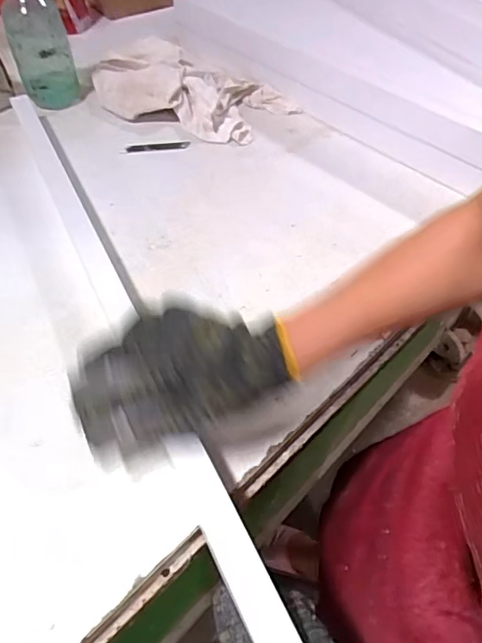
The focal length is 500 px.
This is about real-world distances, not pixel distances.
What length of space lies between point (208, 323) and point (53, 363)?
0.644ft

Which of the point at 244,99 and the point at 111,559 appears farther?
the point at 244,99

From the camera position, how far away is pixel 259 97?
2.683 feet

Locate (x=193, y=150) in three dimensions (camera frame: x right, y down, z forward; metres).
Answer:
(-0.071, -0.257, 0.743)

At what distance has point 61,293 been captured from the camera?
1.882ft

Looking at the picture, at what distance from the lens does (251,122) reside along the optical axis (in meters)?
0.775

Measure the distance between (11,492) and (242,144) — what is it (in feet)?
1.818

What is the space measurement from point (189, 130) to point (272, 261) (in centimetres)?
31.5

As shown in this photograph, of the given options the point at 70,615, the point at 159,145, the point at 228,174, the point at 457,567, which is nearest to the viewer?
the point at 457,567

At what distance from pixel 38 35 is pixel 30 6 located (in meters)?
0.047

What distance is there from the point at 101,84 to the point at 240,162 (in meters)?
0.336

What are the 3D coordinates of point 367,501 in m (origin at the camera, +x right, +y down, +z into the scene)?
(0.133, 0.186, 0.530)

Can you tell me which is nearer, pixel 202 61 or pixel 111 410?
pixel 111 410

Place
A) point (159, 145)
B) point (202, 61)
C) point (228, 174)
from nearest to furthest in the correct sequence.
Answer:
point (228, 174) < point (159, 145) < point (202, 61)

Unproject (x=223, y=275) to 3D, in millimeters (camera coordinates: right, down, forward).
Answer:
(-20, -53, 573)

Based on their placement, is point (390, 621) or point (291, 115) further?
point (291, 115)

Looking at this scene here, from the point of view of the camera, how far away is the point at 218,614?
36.4 cm

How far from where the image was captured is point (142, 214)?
25.70 inches

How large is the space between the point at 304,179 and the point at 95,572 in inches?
20.74

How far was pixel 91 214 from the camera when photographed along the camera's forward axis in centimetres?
64.7

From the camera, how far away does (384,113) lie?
678 mm

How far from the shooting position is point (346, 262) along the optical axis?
58.8 centimetres

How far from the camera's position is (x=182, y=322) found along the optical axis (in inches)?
16.16
